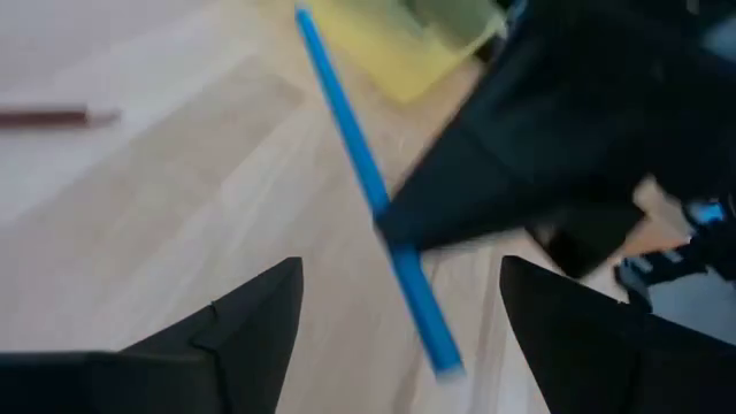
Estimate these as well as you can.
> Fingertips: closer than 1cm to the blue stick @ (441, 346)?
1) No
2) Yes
1
